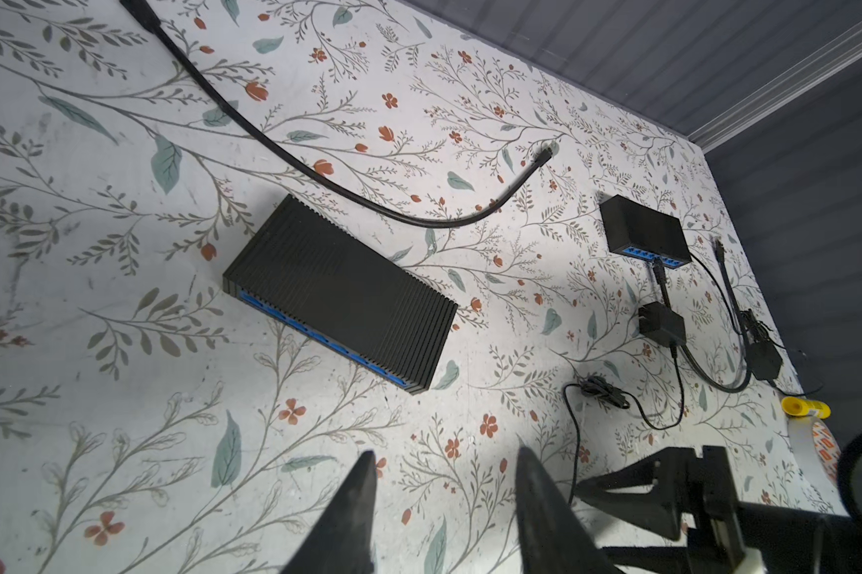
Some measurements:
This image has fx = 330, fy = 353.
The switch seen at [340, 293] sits 14 centimeters from the gripper's fingertips.
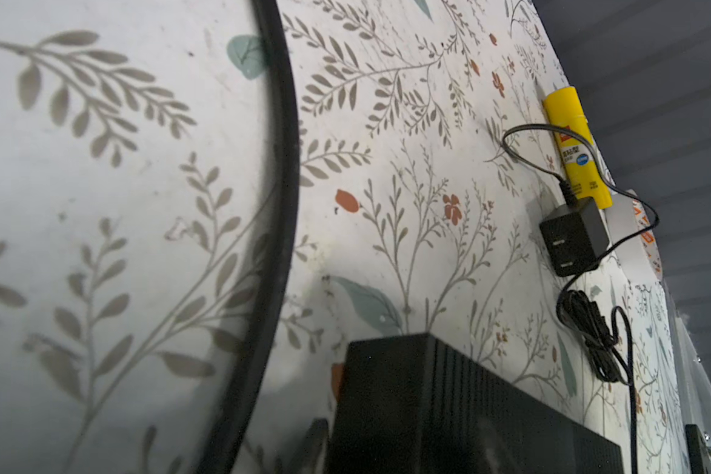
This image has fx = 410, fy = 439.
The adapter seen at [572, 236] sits 19 centimeters from the gripper's fingertips.
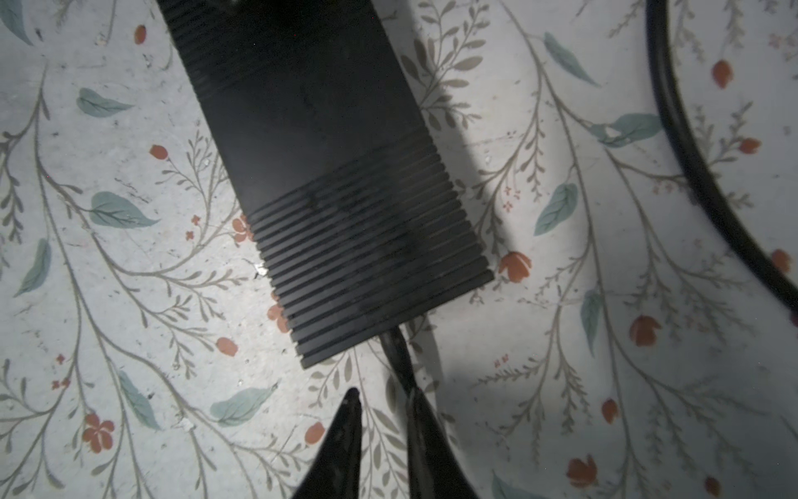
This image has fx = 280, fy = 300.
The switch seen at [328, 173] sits 7 centimeters from the gripper's fingertips.
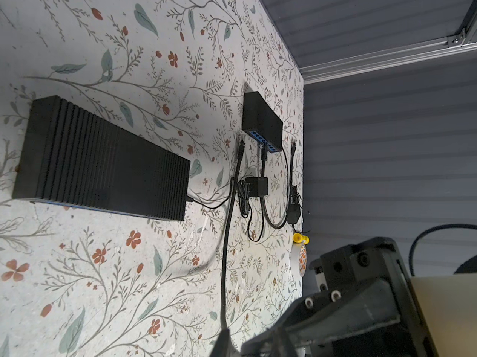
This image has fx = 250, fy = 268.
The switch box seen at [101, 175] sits 17 centimeters from the gripper's fingertips.
